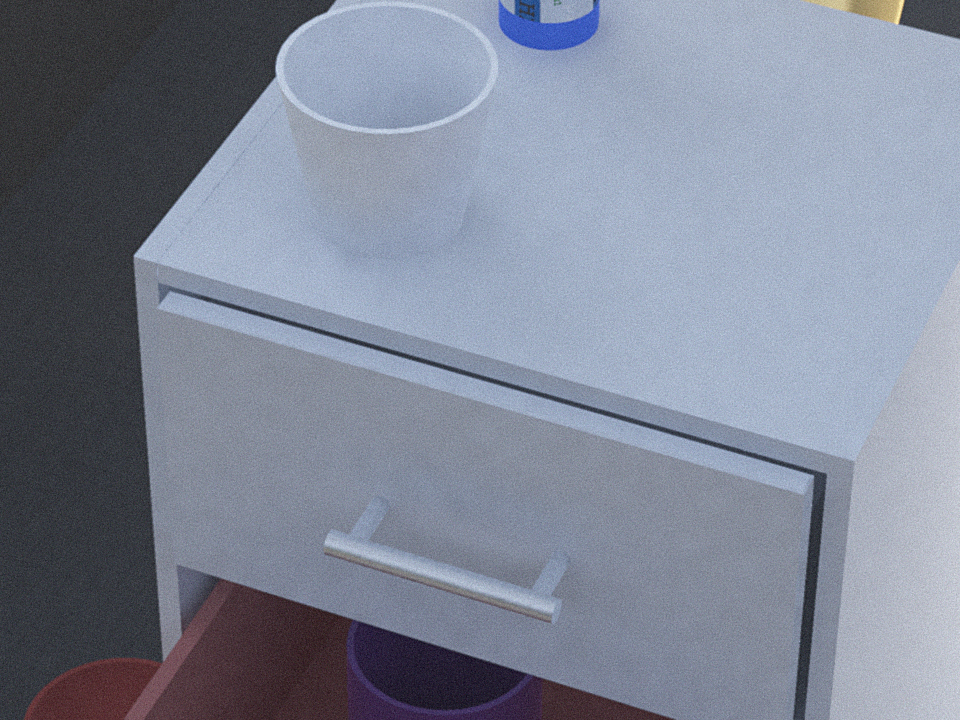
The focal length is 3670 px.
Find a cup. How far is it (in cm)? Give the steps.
Position in the image: (387, 88)
Endpoints: (297, 153), (490, 102)
Size in pixels = √((490 - 297)² + (153 - 102)²) = 200 px
Physical size ≈ 8.3 cm
Depth = focal length × physical size / size in pixels = 3670 × 8.3 / 200 = 152.3 cm
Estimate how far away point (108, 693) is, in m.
1.988
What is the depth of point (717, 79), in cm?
161.9
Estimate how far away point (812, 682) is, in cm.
151.5
